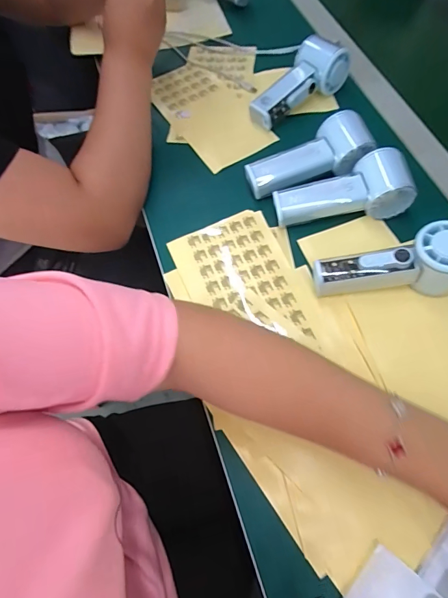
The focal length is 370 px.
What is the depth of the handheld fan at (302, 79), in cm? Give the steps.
Edge pixels: (339, 45), (265, 128)
True size ≈ 15.0 cm
Apparent size = √((339 − 265)² + (128 − 45)²) = 111 px
Depth = focal length × true size / apparent size = 370 × 15.0 / 111 = 50.0 cm
